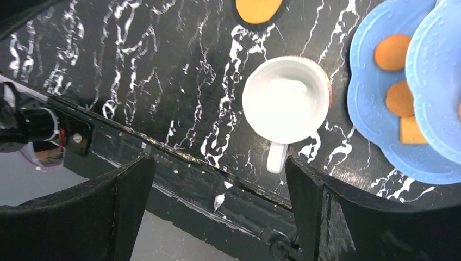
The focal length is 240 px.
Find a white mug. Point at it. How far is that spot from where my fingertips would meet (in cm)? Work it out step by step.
Where the fingertips would meet: at (218, 161), depth ≈ 14.9 cm
White mug: at (287, 95), depth ≈ 25.2 cm
Ahead = object depth - fingertip depth = 25.2 - 14.9 = 10.3 cm
Right of the fingertips ≈ 6.8 cm
Down from the fingertips ≈ -5.8 cm
Distance = sqrt(ahead^2 + right^2 + down^2) = sqrt(10.3^2 + 6.8^2 + (-5.8)^2) = 13.6 cm
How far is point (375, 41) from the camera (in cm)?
28.4
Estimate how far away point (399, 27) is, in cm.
27.7
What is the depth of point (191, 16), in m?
0.360
